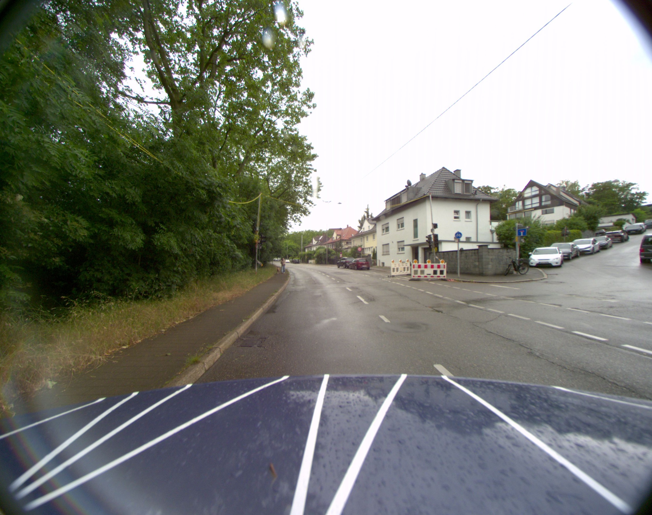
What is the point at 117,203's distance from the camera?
475 cm

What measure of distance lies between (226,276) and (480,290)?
39.5ft

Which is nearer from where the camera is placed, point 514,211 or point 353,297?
point 353,297

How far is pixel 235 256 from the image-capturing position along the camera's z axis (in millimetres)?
9773

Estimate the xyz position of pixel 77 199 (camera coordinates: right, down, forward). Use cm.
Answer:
(-472, -114, 432)

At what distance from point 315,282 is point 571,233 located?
1349 inches

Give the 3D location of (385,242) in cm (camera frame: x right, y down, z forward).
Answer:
(846, -262, 3341)

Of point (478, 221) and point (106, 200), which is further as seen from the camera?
point (478, 221)

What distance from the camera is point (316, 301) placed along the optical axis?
8.98 meters

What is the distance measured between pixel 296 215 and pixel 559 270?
83.8 feet

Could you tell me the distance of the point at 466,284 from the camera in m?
12.7

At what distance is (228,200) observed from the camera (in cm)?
575

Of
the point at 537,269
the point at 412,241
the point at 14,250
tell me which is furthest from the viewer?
the point at 412,241

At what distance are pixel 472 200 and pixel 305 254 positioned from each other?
5538 centimetres

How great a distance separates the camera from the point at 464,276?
599 inches

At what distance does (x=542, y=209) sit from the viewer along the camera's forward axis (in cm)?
4973

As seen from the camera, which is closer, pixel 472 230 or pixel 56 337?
pixel 56 337

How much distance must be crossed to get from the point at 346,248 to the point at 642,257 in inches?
1968

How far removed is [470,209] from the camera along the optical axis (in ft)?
81.6

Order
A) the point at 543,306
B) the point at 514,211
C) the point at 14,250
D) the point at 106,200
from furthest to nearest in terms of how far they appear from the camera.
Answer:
the point at 514,211 > the point at 543,306 > the point at 106,200 > the point at 14,250

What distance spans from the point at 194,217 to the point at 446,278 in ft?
45.3

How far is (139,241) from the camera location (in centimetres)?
502

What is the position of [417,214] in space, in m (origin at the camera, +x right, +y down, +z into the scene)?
(10.06, -5.03, 25.51)
